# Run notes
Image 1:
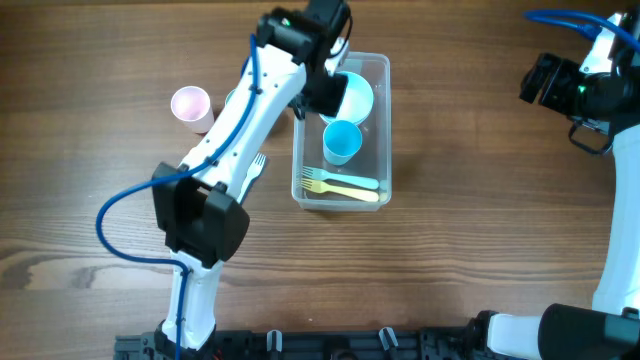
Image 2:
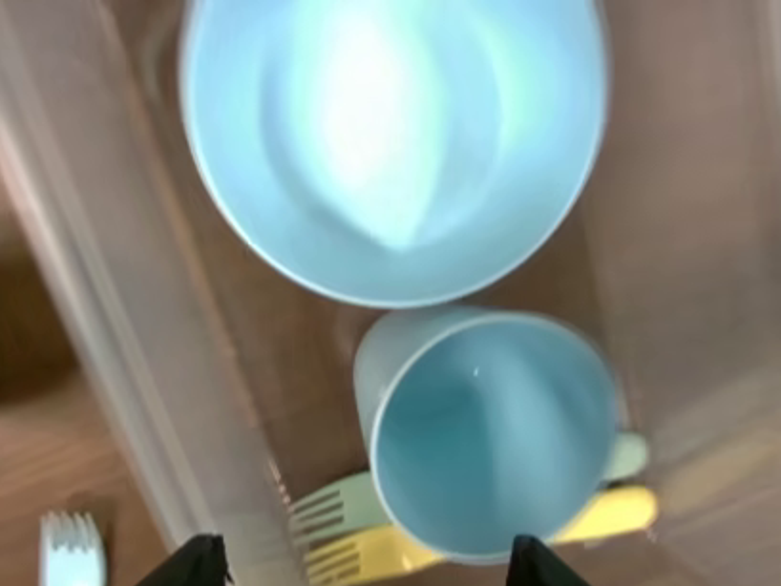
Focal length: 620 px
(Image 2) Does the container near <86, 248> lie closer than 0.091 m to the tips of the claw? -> no
